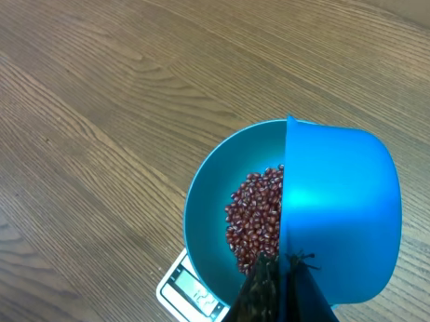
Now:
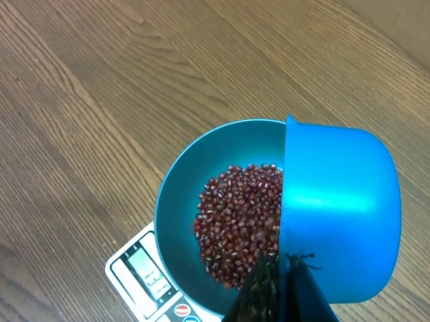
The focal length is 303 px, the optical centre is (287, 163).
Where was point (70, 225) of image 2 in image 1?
[118, 261]
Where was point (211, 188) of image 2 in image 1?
[235, 199]
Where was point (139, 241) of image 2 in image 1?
[180, 263]
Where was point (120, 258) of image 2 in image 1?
[167, 282]
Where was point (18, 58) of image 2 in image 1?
[44, 120]
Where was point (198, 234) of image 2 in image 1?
[232, 246]
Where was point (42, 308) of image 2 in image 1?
out of view
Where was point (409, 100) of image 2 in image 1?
[416, 64]
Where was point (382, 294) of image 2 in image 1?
[429, 270]
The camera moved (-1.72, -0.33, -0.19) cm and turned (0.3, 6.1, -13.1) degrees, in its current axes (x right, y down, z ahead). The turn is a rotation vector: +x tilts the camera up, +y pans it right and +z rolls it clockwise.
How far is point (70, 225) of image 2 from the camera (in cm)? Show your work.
Match in image 1: (118, 261)
Lens distortion: small
Without the rotation = (118, 261) rotated by (-0.3, -6.1, 13.1) degrees = (53, 222)
Shift in x = 53 - 70 = -17 px
Pixels from centre = 53 - 287 = -234 px
Depth = (focal length * move right - pixels from centre * move ahead) / shift = (303 * (-1.72) - (-234) * (-0.19)) / (-17) = (-521.16 - 44.46) / (-17) = -565.62 / (-17) = 33.3 cm
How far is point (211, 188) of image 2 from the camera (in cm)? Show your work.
Match in image 1: (235, 199)
Lens distortion: small
Without the rotation = (235, 199) rotated by (-0.3, -6.1, 13.1) degrees = (194, 185)
Shift in x = 194 - 211 = -17 px
Pixels from centre = 194 - 287 = -93 px
Depth = (focal length * move right - pixels from centre * move ahead) / shift = (303 * (-1.72) - (-93) * (-0.19)) / (-17) = (-521.16 - 17.67) / (-17) = -538.83 / (-17) = 31.7 cm
